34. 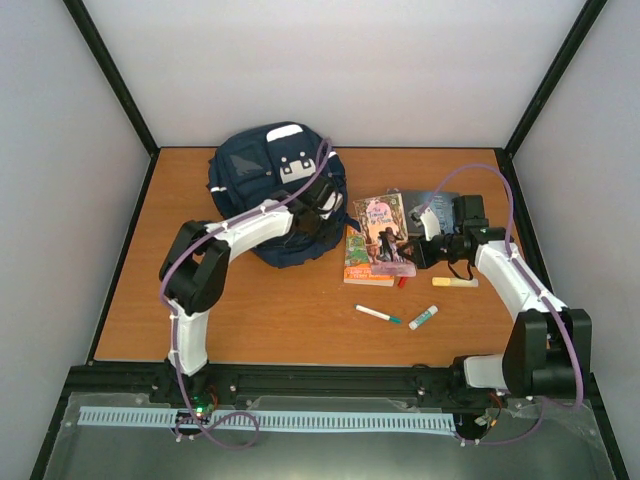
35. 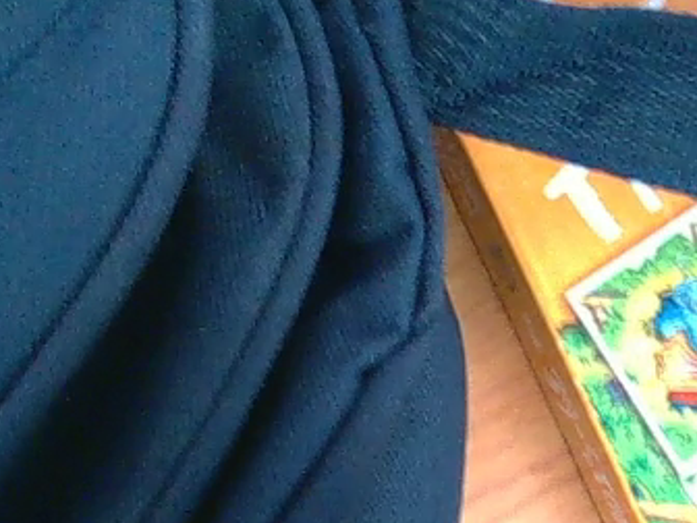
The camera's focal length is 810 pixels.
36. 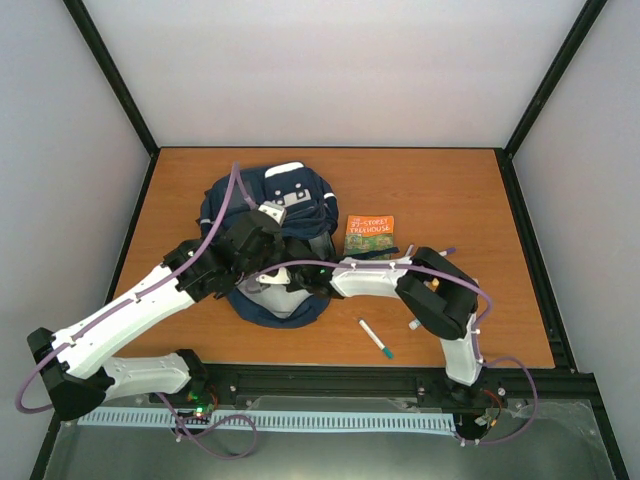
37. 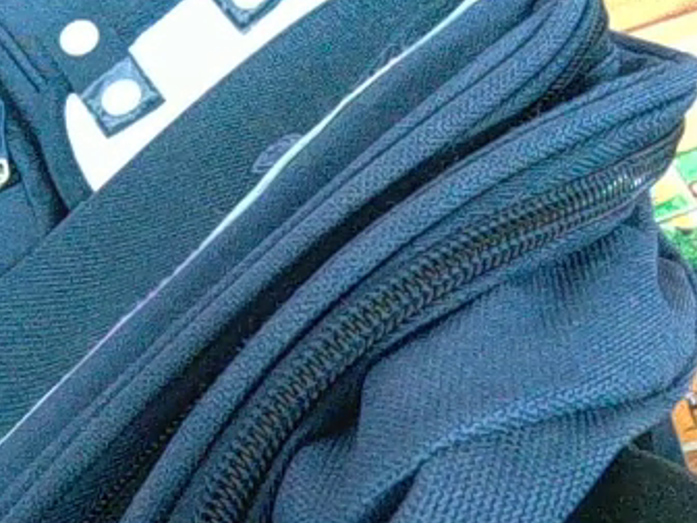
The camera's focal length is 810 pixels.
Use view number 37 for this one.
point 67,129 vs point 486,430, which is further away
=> Farther: point 67,129
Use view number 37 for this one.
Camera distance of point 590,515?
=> Approximately 9 cm.
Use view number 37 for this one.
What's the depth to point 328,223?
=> Roughly 12 cm from the viewpoint.
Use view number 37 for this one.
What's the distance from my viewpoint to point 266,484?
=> It's roughly 10 cm from the lens.
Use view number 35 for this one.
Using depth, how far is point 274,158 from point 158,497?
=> I'd say 5 cm.
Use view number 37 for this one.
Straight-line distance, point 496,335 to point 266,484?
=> I get 3 cm.
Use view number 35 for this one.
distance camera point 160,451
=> The camera is 10 cm from point 160,451.
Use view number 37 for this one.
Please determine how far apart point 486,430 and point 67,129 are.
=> About 26 cm apart.
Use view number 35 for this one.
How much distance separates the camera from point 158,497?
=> The camera is 10 cm from point 158,497.
